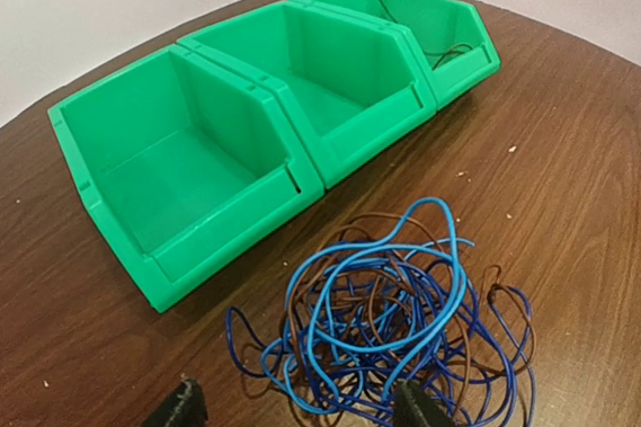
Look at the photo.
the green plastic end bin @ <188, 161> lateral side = left
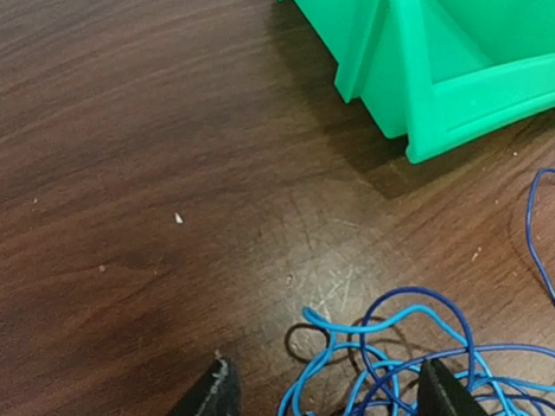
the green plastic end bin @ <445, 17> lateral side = right
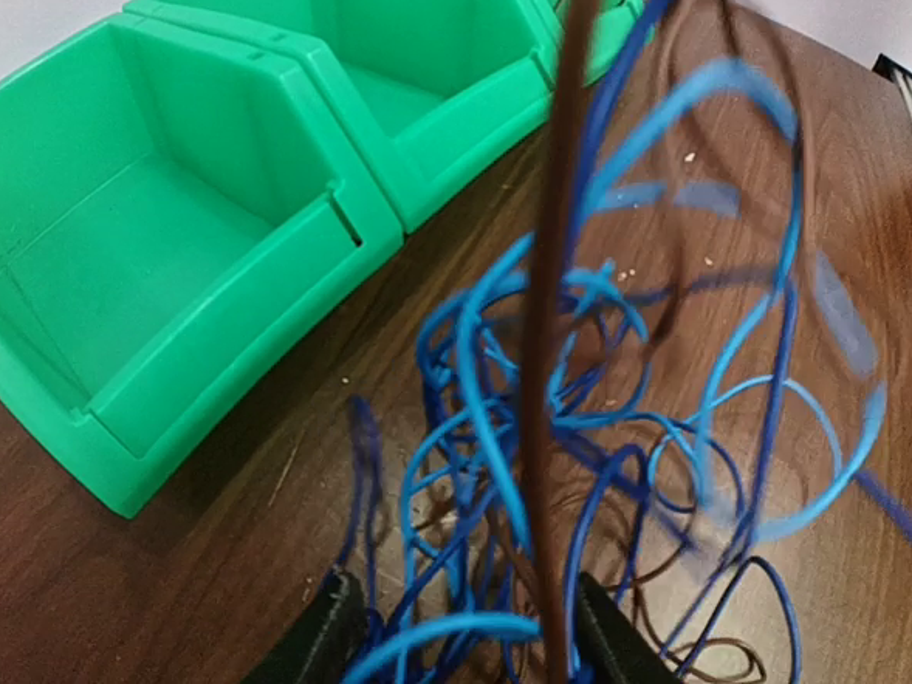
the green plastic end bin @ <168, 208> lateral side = left
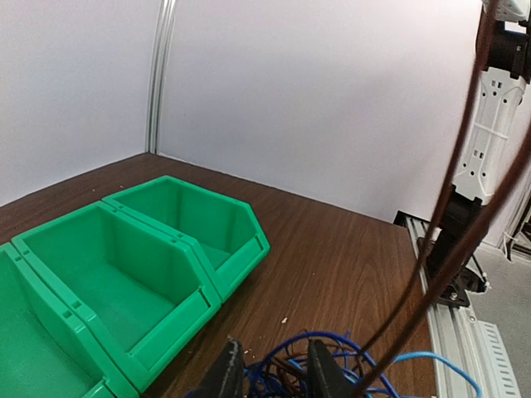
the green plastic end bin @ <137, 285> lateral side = left
